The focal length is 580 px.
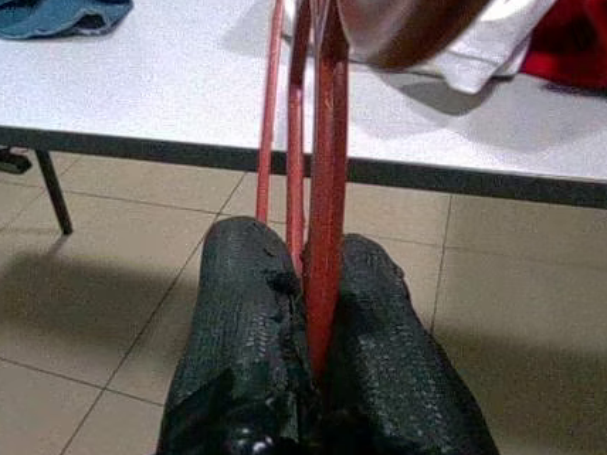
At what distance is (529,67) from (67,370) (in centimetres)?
97.4

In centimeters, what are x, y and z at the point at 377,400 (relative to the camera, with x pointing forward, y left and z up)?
(6.1, -0.8, -1.8)

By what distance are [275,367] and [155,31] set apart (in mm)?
471

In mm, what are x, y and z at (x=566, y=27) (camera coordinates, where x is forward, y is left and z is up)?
(335, -148, 113)

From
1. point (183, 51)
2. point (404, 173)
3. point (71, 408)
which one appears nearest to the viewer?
point (404, 173)

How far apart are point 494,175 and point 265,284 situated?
238 mm

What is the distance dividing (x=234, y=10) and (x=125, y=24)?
98 millimetres

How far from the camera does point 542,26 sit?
339mm

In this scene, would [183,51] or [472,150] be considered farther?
[183,51]

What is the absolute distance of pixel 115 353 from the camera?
1.075 metres

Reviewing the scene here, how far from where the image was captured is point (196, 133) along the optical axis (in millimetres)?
334

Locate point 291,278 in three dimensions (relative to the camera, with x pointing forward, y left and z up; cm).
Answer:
(7.5, 0.2, -0.7)

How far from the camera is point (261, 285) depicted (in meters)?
0.071

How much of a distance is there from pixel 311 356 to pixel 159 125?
299 millimetres

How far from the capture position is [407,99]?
346 mm

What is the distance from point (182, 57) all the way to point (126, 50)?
0.054 metres

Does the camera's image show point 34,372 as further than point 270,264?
Yes

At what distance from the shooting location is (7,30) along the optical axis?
0.501 metres

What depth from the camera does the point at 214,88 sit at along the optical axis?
0.383 meters

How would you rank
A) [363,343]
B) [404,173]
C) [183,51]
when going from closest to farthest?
1. [363,343]
2. [404,173]
3. [183,51]

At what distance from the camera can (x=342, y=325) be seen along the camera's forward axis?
7.0cm

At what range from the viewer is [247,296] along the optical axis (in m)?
0.069

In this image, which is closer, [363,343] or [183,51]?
[363,343]
